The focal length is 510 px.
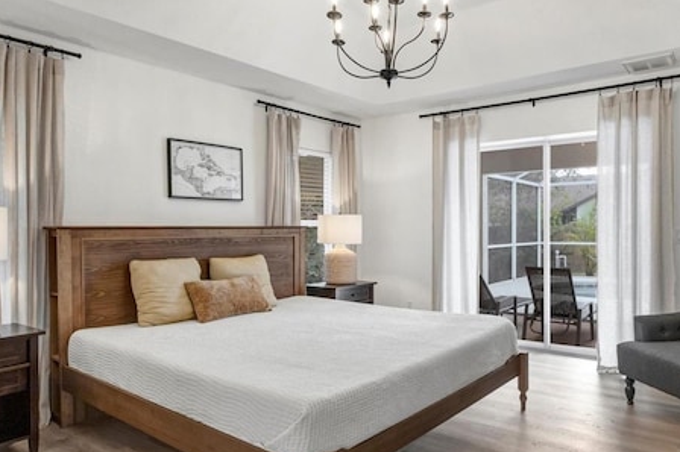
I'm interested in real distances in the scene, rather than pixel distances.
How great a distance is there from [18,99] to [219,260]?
1671 millimetres

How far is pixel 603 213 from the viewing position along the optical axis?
4381 millimetres

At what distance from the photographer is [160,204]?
4.25 meters

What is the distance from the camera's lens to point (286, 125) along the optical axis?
5.12 m

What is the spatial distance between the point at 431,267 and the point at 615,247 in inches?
75.4

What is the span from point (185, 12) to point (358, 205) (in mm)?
2984

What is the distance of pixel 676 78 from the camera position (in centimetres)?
411

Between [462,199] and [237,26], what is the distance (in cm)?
271

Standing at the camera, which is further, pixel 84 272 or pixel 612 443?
pixel 84 272

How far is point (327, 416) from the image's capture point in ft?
6.22

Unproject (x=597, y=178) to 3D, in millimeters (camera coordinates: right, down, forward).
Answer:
(2355, -433, 4506)

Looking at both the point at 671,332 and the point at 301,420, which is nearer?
the point at 301,420

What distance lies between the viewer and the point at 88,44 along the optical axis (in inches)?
150

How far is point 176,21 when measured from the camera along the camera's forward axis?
3701 millimetres

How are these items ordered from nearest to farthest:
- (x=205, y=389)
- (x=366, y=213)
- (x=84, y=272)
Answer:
(x=205, y=389) < (x=84, y=272) < (x=366, y=213)

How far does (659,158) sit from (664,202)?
0.37 m

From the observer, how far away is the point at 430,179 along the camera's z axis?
5.65 m

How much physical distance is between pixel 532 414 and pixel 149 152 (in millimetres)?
3496

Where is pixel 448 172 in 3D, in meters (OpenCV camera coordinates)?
(1.17, -0.57, 5.39)

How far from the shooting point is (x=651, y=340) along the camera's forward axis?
3467mm

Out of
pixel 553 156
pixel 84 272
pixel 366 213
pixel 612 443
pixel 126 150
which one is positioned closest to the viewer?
pixel 612 443

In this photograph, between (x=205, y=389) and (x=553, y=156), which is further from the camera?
(x=553, y=156)

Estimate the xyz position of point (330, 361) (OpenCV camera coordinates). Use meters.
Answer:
(-0.04, 0.67, 2.43)
